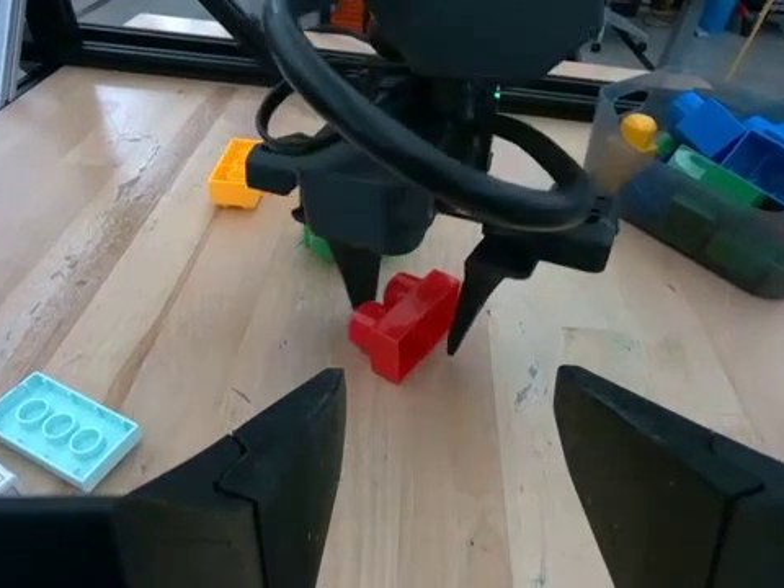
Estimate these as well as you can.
> How far should the end effector advance along its axis to be level with the blue block at (44, 418)?
0.107 m in the pointing direction.
> how far should the hand go to the side and up or down to be in front of the green block at (686, 160)
The move is 0.197 m to the right and 0.015 m up.
> how far is the green block at (686, 160) in front of gripper along the direction its pointing
0.294 m along the approach axis.
> to point at the blue block at (44, 418) how must the gripper move in left right and up down
0.171 m to the left and 0.079 m down in the gripper frame.
> How far do I need to slide sideways to line up with the orange block at (226, 185)?
For the orange block at (226, 185): 0.131 m to the left.
> Would the orange block at (226, 185) remain out ahead of the end effector after it moves 0.22 m forward?
yes
